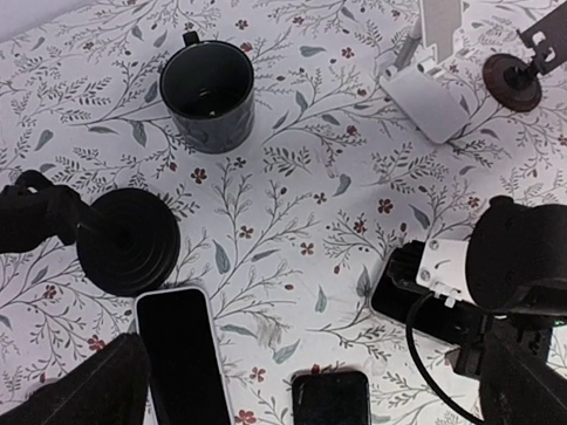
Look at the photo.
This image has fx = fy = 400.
Vertical direction in the photo, the dark mug at (206, 77) to the dark phone at (329, 402): down.
Horizontal move in the image needed to bring the dark phone at (329, 402) to the dark mug at (206, 77): left.
